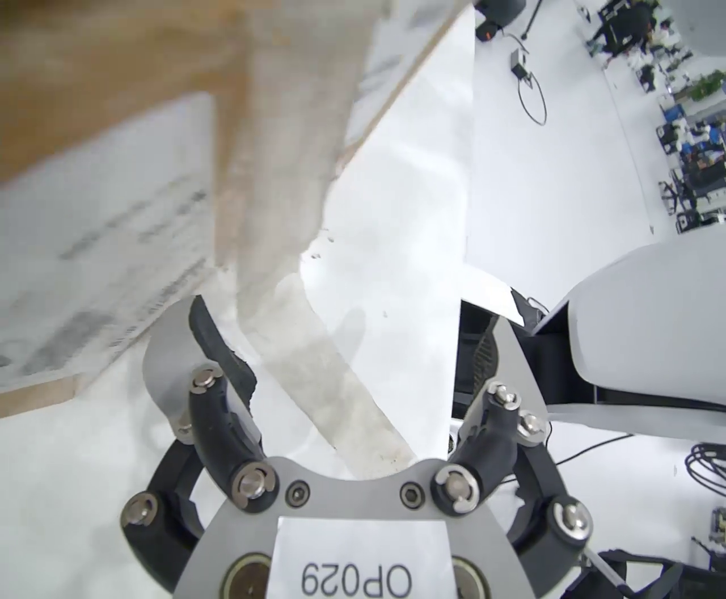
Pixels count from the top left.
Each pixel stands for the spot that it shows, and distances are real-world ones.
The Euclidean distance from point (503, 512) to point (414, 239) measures 1.5 m.
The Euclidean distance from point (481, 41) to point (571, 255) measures 1.7 m.
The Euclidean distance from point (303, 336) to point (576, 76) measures 4.3 m.
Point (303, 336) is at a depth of 0.2 m.
